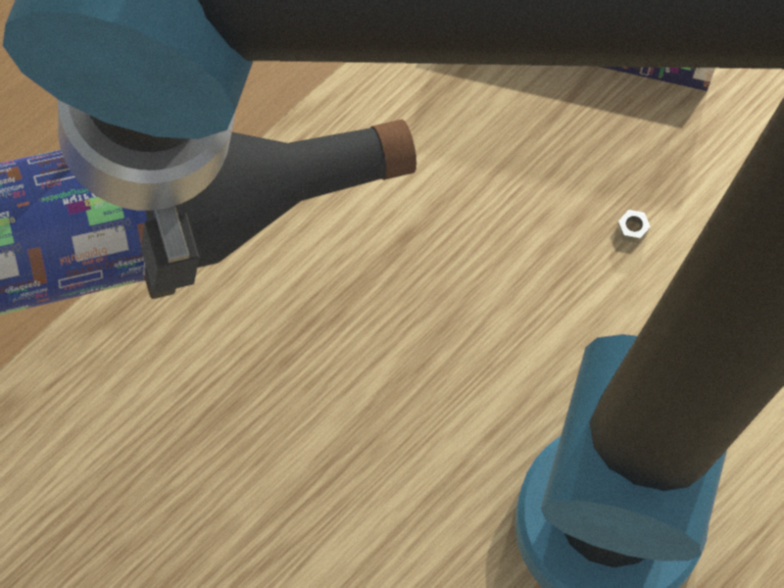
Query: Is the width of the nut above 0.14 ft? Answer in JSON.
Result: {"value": false}
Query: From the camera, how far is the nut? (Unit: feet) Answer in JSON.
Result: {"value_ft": 4.7}
